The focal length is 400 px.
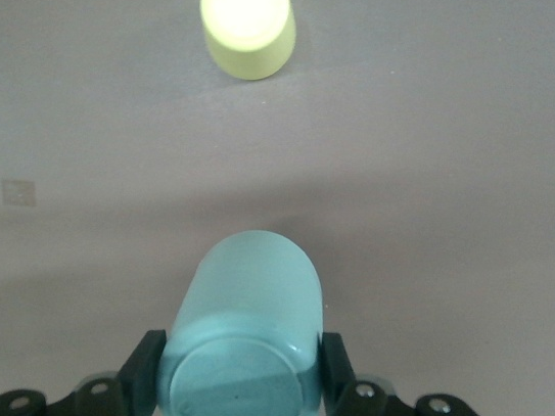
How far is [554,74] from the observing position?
0.342 m

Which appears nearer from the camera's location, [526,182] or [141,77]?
[141,77]

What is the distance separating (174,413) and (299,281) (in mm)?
68

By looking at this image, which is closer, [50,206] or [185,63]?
[185,63]

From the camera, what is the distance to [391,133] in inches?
13.73

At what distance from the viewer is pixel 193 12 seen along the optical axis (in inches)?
12.82

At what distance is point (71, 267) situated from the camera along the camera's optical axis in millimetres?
368

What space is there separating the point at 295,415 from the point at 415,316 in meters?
0.295

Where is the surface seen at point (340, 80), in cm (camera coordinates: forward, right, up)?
(33.9, 5.4, 11.0)

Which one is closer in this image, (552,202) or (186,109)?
(186,109)

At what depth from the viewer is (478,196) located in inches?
14.27

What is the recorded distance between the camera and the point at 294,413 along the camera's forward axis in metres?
0.123

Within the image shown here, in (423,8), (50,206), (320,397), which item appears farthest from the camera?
(50,206)

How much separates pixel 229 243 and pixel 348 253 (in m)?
0.199

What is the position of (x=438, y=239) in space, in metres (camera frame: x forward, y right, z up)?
(0.370, 0.151, -0.030)

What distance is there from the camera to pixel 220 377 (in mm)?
122

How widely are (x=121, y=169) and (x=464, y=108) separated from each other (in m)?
0.308

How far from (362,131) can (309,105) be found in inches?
2.04

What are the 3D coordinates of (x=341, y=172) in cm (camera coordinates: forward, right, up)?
(35.5, 5.8, 3.2)

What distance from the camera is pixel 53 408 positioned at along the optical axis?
11.0 cm

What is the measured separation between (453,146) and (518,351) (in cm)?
22.0

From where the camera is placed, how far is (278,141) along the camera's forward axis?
1.142 feet

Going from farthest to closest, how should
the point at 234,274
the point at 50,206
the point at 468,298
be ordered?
the point at 468,298 > the point at 50,206 > the point at 234,274
